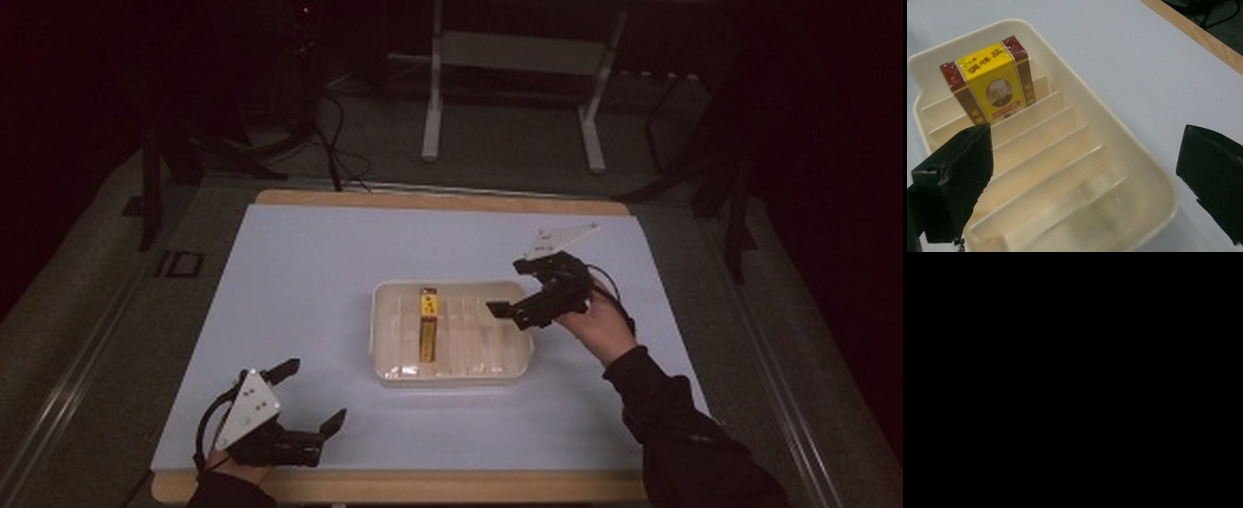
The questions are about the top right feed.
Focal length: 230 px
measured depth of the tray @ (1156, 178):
0.162m
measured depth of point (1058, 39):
0.360m
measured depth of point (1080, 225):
0.221m
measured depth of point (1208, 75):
0.328m
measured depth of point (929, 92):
0.232m
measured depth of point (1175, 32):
0.376m
